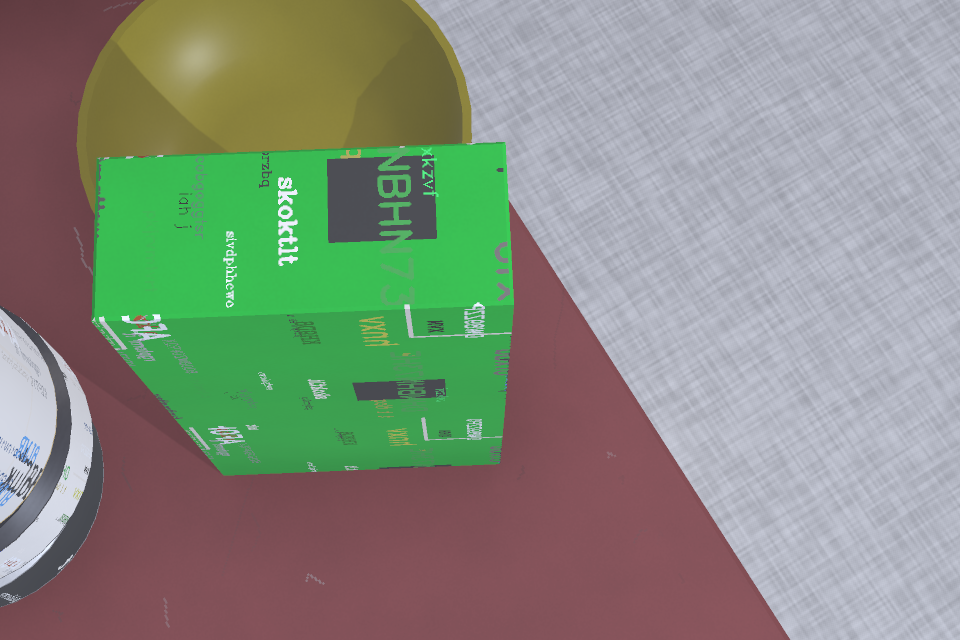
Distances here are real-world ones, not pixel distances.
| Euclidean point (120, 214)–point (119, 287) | 0.7 inches |
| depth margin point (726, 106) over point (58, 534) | 43.6 inches |
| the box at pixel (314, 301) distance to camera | 12.8 inches |
